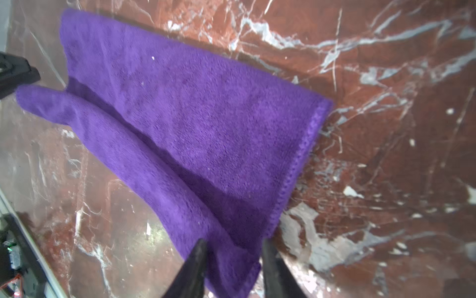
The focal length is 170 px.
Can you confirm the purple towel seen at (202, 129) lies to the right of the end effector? No.
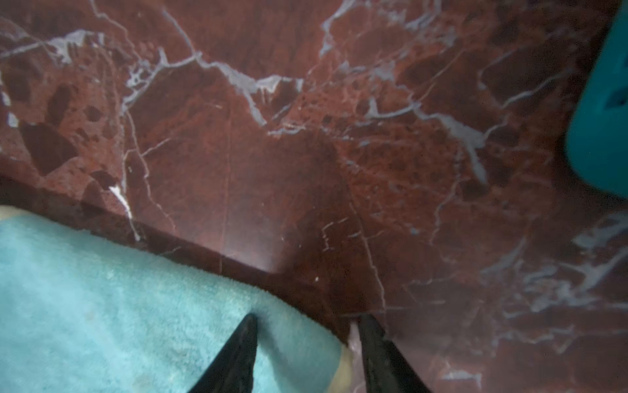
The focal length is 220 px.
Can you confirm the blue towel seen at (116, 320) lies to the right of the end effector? No.
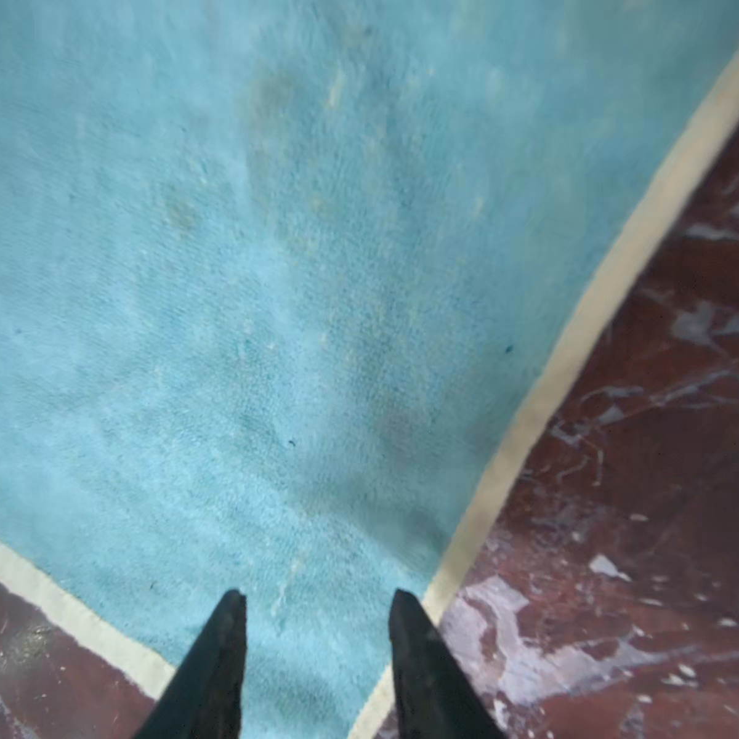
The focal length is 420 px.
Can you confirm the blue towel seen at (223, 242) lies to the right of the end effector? No.
